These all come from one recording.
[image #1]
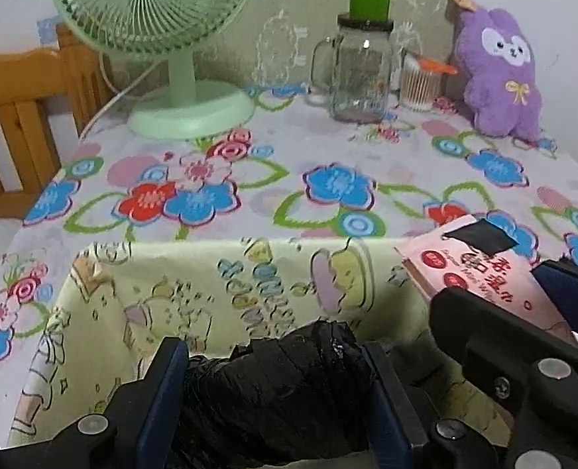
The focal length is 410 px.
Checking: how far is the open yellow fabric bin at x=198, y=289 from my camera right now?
around 19.8cm
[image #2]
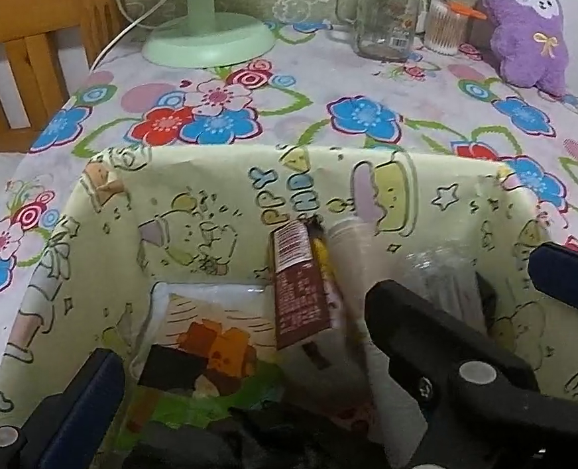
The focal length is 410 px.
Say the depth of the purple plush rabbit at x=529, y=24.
around 44.2cm
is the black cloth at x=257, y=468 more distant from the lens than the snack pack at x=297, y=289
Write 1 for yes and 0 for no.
0
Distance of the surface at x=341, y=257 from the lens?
around 14.2cm
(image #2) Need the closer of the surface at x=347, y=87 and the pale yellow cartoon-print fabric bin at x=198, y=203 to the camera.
the pale yellow cartoon-print fabric bin at x=198, y=203
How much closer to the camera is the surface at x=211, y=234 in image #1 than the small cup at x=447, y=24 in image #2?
14.9cm
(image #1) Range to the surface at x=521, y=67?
around 49.7cm
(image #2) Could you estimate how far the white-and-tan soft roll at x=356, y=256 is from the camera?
around 13.5cm
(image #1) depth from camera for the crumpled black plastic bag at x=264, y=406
around 9.7cm
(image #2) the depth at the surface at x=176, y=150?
around 16.4cm
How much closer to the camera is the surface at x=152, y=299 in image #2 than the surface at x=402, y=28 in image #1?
35.7cm
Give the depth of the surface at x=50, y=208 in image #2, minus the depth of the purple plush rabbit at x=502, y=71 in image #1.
-22.2cm
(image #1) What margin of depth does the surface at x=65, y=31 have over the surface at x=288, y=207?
around 11.8cm
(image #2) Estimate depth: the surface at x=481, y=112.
around 41.1cm
